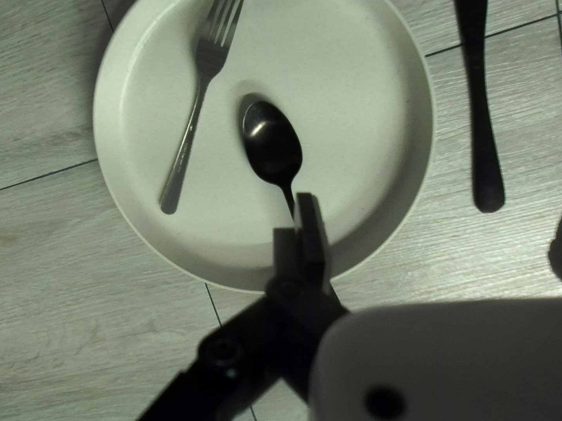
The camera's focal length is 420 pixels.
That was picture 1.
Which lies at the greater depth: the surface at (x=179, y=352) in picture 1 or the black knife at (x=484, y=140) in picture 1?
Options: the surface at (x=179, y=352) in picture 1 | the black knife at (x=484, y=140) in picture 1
the surface at (x=179, y=352) in picture 1
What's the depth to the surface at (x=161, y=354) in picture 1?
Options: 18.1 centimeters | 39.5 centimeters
39.5 centimeters
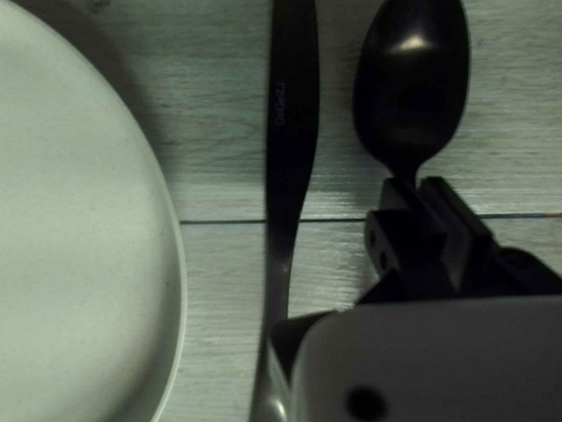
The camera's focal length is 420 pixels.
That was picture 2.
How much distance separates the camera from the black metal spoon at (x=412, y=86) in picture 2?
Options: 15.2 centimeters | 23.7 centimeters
15.2 centimeters
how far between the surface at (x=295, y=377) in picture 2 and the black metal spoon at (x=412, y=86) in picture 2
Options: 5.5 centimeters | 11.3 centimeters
11.3 centimeters
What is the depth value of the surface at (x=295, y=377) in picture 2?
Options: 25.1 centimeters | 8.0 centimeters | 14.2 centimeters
8.0 centimeters
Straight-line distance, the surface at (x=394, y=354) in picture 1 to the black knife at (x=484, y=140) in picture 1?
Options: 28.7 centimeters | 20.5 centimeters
28.7 centimeters
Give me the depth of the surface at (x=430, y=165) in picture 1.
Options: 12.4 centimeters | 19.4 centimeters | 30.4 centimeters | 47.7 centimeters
30.4 centimeters
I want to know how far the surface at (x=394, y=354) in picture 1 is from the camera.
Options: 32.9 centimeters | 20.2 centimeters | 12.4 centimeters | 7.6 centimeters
7.6 centimeters
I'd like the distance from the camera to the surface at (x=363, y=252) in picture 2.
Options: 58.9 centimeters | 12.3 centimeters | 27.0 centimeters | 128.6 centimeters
12.3 centimeters
